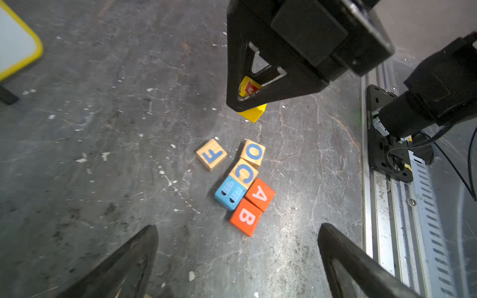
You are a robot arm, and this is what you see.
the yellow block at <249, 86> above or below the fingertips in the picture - above
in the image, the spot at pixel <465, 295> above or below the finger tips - below
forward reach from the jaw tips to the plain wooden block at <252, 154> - 13.9 cm
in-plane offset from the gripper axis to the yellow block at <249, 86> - 1.0 cm right, 6.3 cm up
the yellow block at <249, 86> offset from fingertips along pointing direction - 9.2 cm
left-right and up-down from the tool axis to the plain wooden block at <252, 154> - 2.0 cm right, 3.2 cm down
